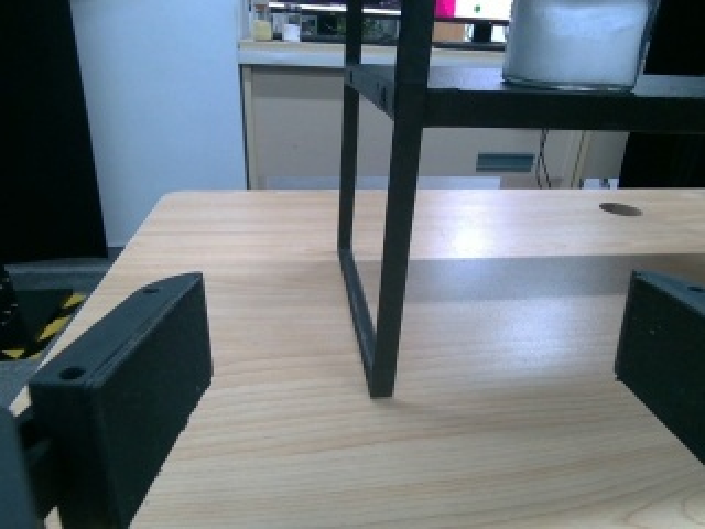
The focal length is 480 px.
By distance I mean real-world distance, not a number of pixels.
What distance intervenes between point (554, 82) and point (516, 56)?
0.94 inches

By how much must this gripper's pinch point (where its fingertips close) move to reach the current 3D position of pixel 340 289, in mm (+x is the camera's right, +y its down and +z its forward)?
(-21, 13, 279)

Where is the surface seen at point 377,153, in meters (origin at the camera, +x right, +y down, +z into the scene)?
(0.090, -0.387, 1.663)

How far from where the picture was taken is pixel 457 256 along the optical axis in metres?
0.457

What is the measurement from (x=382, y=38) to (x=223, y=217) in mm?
1481

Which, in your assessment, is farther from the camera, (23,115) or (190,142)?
(190,142)

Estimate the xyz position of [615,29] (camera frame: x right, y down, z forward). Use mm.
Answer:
(120, -107, 213)

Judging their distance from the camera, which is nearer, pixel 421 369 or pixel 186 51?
pixel 421 369

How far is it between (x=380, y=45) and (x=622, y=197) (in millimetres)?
1213

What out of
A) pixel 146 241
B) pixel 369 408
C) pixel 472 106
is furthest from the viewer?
pixel 146 241

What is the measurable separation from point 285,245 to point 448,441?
0.274m

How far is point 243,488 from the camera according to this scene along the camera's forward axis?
8.66 inches

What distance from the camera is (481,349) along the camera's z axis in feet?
1.055

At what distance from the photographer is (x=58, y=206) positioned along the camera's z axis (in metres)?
1.339

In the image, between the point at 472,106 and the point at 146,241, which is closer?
the point at 472,106

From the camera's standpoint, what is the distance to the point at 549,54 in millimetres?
221

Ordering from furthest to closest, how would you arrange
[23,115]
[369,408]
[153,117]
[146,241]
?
[153,117], [23,115], [146,241], [369,408]

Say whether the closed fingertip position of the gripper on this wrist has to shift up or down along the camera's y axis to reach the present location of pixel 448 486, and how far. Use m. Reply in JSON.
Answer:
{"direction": "down", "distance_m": 0.097}

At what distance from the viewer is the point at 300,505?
0.212 m

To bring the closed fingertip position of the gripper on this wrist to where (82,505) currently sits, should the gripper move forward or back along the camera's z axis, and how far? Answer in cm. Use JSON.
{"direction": "back", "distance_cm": 4.9}

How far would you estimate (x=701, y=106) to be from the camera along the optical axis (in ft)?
0.718

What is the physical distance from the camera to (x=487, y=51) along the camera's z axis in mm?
1642

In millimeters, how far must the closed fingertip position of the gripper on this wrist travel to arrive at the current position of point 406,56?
125

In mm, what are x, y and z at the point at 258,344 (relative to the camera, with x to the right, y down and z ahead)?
(-62, 54, 322)

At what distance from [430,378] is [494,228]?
29.0 cm

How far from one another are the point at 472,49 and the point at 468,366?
1.654 metres

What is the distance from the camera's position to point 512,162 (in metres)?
1.753
